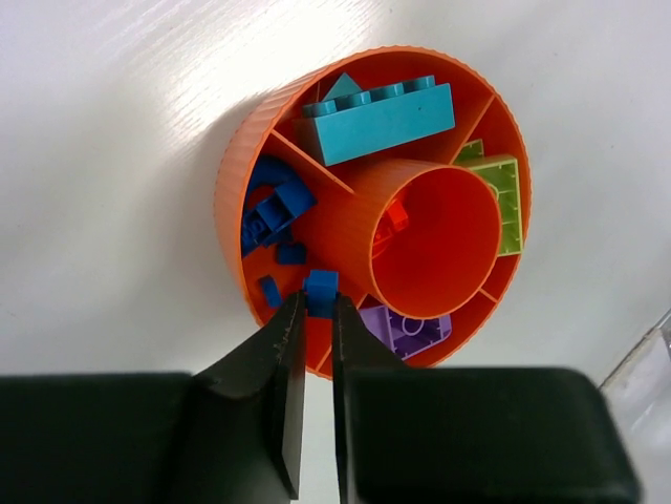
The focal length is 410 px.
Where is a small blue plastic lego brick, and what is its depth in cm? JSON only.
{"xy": [289, 252], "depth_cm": 22.4}
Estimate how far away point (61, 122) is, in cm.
19.7
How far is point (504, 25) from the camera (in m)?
0.282
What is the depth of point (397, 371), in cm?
3.4
